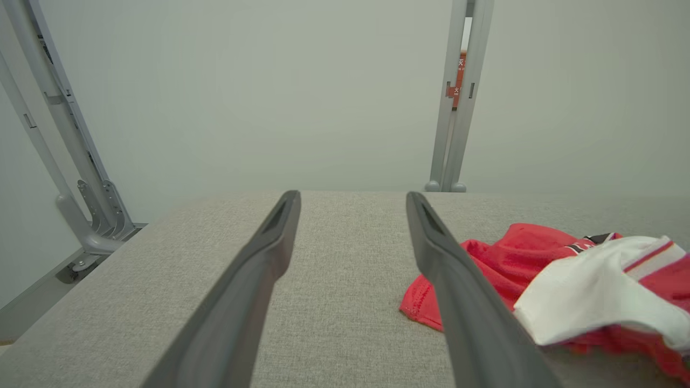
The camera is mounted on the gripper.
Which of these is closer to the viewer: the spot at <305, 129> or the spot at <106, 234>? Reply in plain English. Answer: Comparing the spot at <305, 129> with the spot at <106, 234>, the nearer to the camera is the spot at <305, 129>.
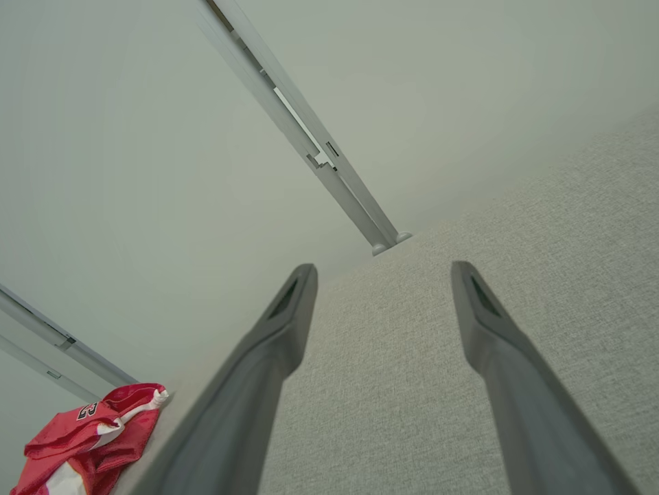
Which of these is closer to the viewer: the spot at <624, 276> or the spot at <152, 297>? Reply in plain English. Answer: Comparing the spot at <624, 276> with the spot at <152, 297>, the nearer to the camera is the spot at <624, 276>.
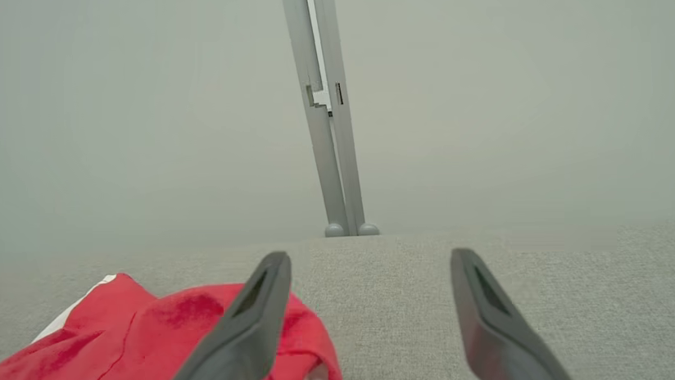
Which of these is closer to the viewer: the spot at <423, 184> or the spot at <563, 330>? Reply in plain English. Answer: Comparing the spot at <423, 184> with the spot at <563, 330>, the nearer to the camera is the spot at <563, 330>.
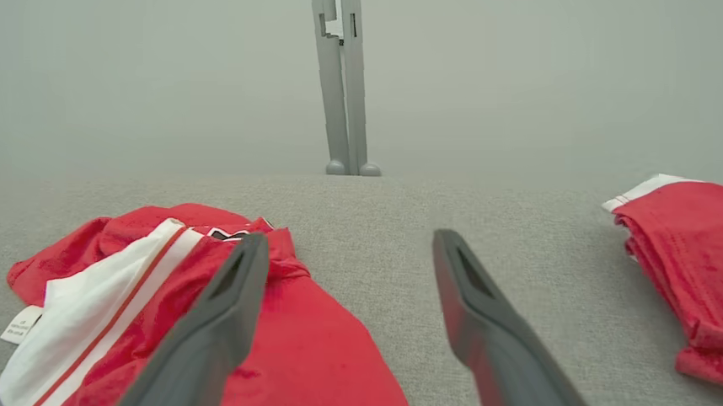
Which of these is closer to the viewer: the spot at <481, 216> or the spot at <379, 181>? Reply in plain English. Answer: Comparing the spot at <481, 216> with the spot at <379, 181>, the nearer to the camera is the spot at <481, 216>.
